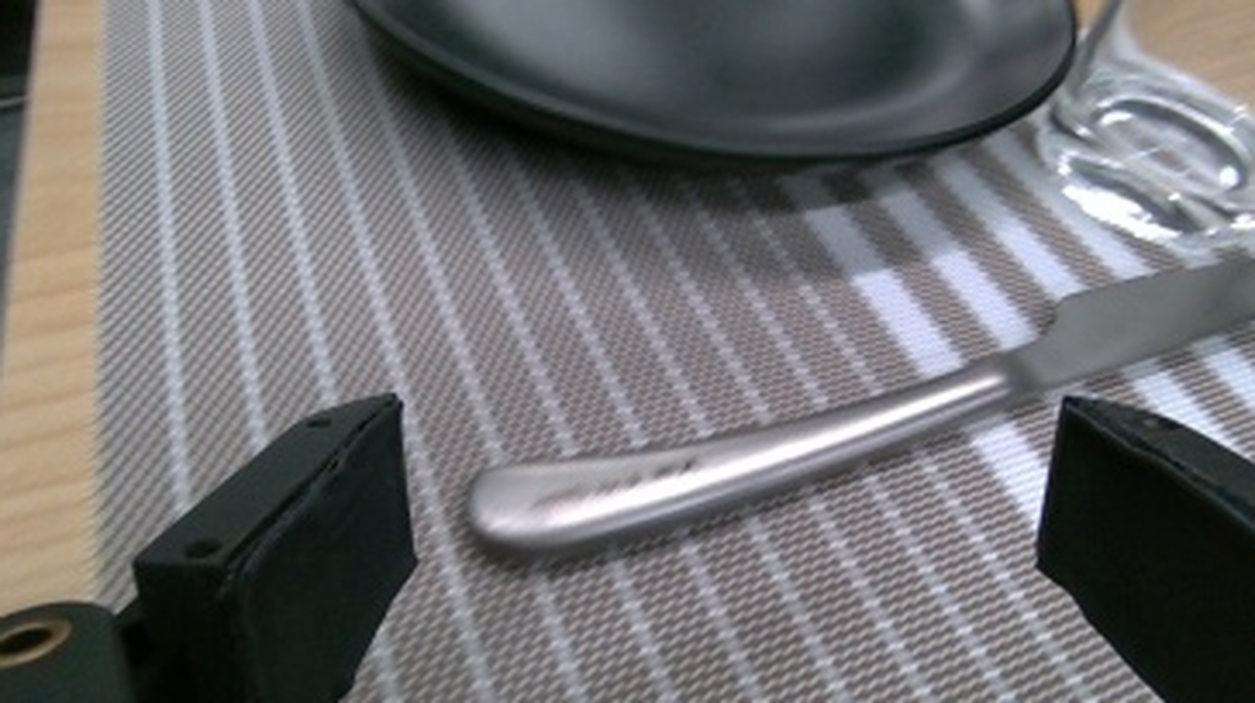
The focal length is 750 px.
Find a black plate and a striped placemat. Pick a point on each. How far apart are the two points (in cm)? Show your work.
Black plate: pixel (698, 70), depth ≈ 20.6 cm
Striped placemat: pixel (829, 653), depth ≈ 12.0 cm
Offset across the image ≈ 13.1 cm
Depth offset = 20.6 − 12.0 = 8.6 cm
Straight-line distance = √(offset across the image² + depth offset²) = √(13.1² + 8.6²) = 15.7 cm
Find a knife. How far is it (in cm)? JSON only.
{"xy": [553, 508], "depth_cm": 12.5}
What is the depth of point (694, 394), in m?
0.148
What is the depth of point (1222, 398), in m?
0.164
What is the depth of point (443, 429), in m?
0.137
